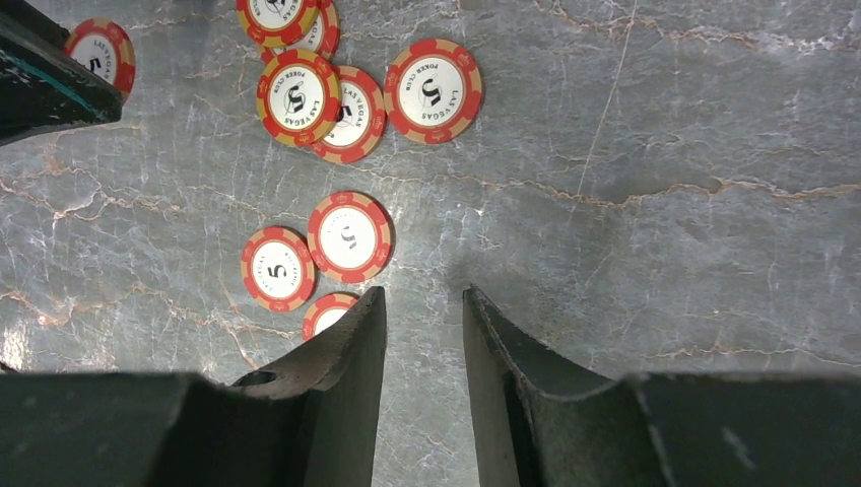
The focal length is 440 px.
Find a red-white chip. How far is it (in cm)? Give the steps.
Location: (353, 137)
Opposite edges: (340, 163), (367, 74)
Size in the image = sqrt((367 - 340)^2 + (163 - 74)^2) = 93 px
True size: about 3.8 cm
Distance = focal length * true size / size in the image = 440 * 3.8 / 93 = 18.0 cm
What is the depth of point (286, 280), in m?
0.201
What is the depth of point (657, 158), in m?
0.154
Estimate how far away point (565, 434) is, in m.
0.049
